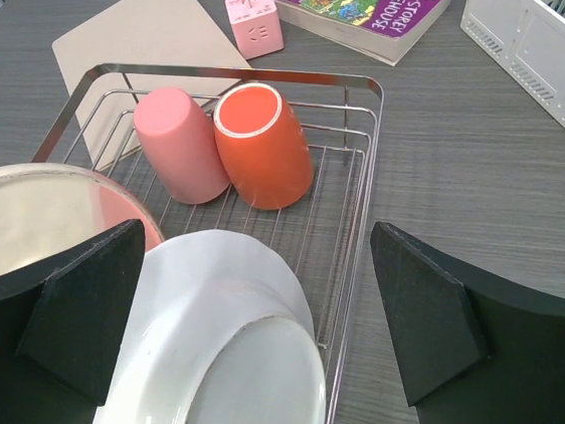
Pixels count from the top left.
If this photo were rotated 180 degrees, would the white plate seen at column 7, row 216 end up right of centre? Yes.
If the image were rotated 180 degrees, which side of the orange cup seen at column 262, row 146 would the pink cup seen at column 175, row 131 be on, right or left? Right.
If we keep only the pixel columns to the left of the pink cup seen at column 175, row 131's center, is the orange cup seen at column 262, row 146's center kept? No.
